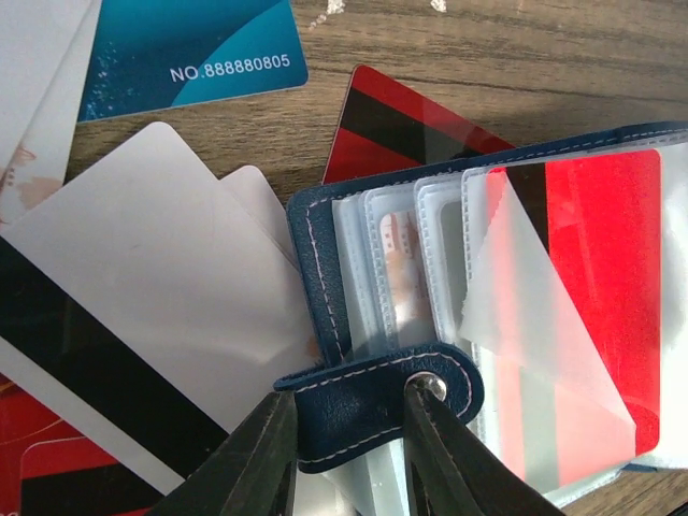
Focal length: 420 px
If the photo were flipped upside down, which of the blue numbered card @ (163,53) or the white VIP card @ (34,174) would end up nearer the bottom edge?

the blue numbered card

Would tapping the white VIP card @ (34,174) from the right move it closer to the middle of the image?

no

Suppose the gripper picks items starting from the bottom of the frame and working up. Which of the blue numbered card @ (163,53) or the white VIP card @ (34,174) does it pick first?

the white VIP card

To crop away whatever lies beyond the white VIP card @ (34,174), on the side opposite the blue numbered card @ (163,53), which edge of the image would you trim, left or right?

left

